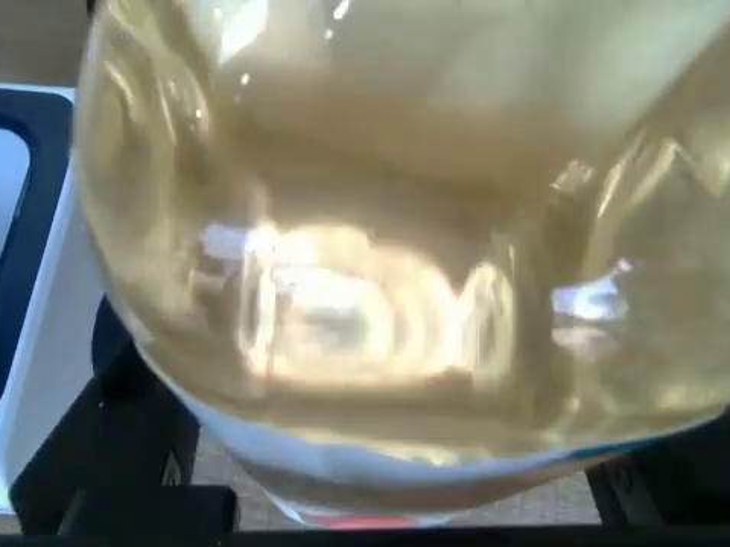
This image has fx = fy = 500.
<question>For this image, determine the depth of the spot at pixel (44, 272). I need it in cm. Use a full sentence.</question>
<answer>Looking through the camera, the spot at pixel (44, 272) is about 10.6 cm away.</answer>
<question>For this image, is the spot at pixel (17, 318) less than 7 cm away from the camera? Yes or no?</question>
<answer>no</answer>
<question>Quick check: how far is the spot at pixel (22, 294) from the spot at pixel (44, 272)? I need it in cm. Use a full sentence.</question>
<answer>The distance of the spot at pixel (22, 294) from the spot at pixel (44, 272) is about 0.7 cm.</answer>
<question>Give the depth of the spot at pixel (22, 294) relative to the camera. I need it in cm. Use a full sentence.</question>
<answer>The scene depth at the spot at pixel (22, 294) is 10.4 cm.</answer>
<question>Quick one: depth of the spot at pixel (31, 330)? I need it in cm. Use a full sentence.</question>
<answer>The z-distance from the camera to the spot at pixel (31, 330) is 10.1 cm.</answer>
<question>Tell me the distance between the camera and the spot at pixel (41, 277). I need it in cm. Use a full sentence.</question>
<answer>The z-distance from the camera to the spot at pixel (41, 277) is 10.5 cm.</answer>
